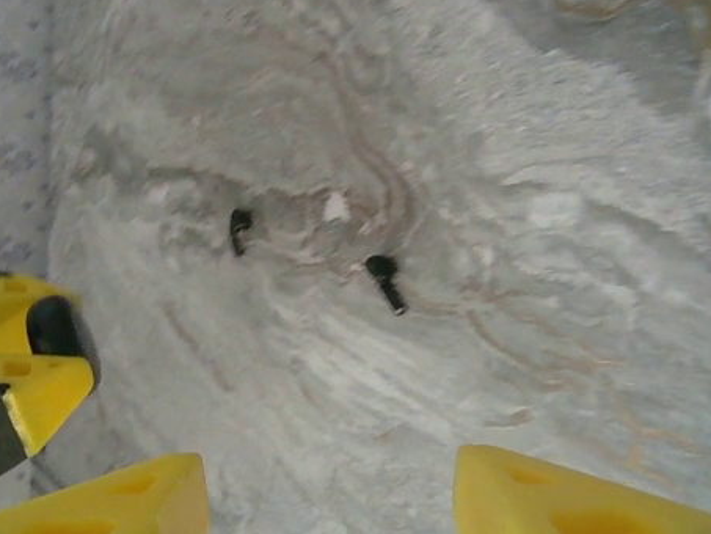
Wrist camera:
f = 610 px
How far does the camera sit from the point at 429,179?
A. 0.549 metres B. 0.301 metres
B
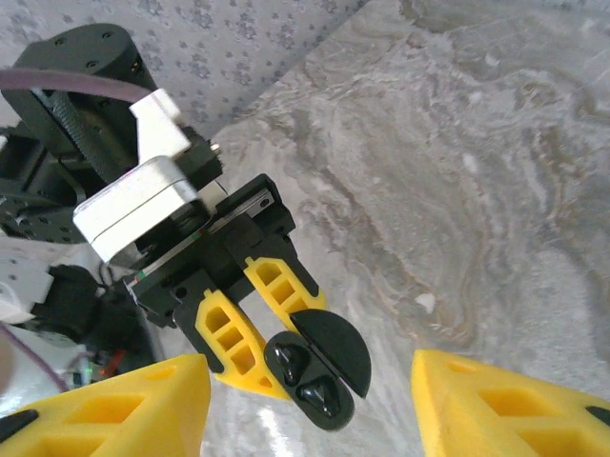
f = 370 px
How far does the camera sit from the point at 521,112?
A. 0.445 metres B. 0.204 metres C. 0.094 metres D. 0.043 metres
A
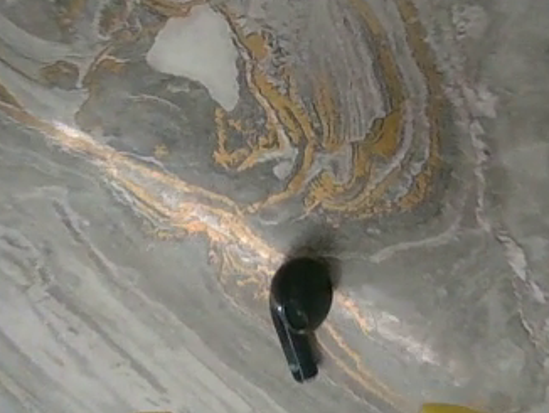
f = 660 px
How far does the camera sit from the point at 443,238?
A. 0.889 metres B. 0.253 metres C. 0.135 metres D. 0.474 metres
C
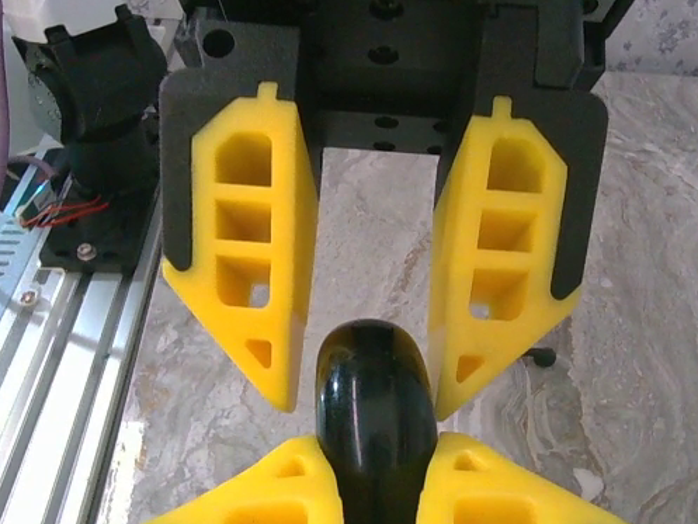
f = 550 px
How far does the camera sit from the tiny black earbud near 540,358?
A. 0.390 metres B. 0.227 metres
A
